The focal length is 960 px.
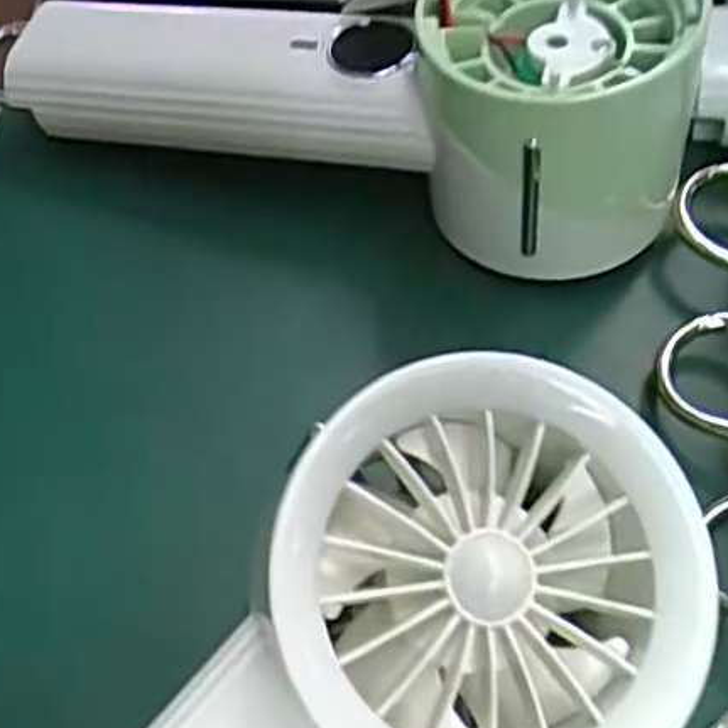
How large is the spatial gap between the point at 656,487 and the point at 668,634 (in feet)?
0.069

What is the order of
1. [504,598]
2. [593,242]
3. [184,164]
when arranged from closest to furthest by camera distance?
[504,598] → [593,242] → [184,164]

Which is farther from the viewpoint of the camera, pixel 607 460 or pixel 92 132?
pixel 92 132

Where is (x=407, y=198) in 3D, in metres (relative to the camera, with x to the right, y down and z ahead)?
(0.011, -0.043, 0.249)

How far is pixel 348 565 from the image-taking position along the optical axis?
0.143m

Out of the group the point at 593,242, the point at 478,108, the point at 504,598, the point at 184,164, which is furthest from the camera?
the point at 184,164

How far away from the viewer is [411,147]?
0.233 meters

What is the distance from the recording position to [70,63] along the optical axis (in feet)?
0.815

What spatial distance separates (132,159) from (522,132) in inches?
4.60

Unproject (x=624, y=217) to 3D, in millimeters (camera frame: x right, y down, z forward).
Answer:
(63, -36, 234)

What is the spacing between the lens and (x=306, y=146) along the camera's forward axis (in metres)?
0.244

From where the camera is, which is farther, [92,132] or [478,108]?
[92,132]

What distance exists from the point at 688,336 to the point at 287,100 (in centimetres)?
11.2

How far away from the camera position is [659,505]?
0.143 m

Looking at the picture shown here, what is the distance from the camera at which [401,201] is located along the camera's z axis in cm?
25.0

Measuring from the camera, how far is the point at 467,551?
5.46 inches

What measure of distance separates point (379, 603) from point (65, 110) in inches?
7.00

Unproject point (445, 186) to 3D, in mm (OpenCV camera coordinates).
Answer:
(20, -43, 234)

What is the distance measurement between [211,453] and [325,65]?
0.150 meters

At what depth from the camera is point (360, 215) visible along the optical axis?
25.9 cm

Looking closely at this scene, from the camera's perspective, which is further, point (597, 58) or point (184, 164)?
point (184, 164)

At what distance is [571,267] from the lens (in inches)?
9.36

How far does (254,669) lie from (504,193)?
0.124 m
